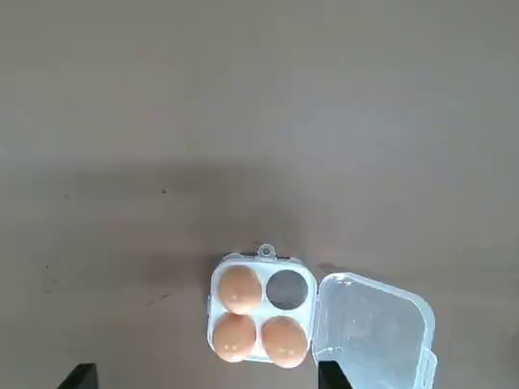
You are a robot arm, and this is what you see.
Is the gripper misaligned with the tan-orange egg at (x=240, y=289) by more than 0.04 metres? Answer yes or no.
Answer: no
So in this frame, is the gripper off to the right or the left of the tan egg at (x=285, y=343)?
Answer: left
